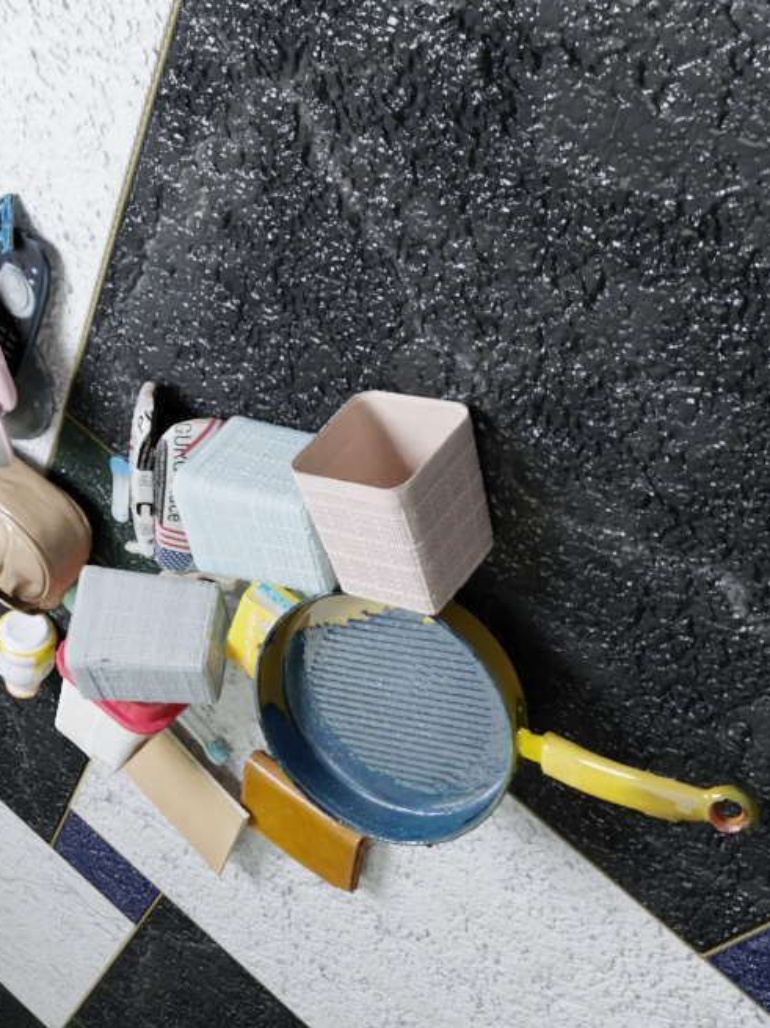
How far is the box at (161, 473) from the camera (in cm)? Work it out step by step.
Opposite edges: (146, 382), (195, 572)
Actual size across the view ≈ 15.0 cm
Size in pixels = √((195 - 146)² + (572 - 382)²) = 196 px
Focal length ≈ 1440 px
Distance from the camera = focal length × actual size / size in pixels = 1440 × 15.0 / 196 = 110.2 cm
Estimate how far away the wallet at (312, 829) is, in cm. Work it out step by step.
Opposite edges: (243, 775), (360, 876)
Actual size across the view ≈ 14.2 cm
Size in pixels = √((360 - 243)² + (876 - 775)²) = 155 px
Distance from the camera = focal length × actual size / size in pixels = 1440 × 14.2 / 155 = 131.9 cm
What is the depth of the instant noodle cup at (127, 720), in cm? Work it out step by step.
Opposite edges: (58, 643), (185, 709)
Actual size across the view ≈ 12.6 cm
Size in pixels = √((185 - 58)² + (709 - 643)²) = 143 px
Distance from the camera = focal length × actual size / size in pixels = 1440 × 12.6 / 143 = 126.9 cm
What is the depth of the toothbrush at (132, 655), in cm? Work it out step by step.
Opposite edges: (115, 569), (115, 769)
Actual size across the view ≈ 18.7 cm
Size in pixels = 769 - 569 = 200 px
Distance from the camera = focal length × actual size / size in pixels = 1440 × 18.7 / 200 = 134.6 cm
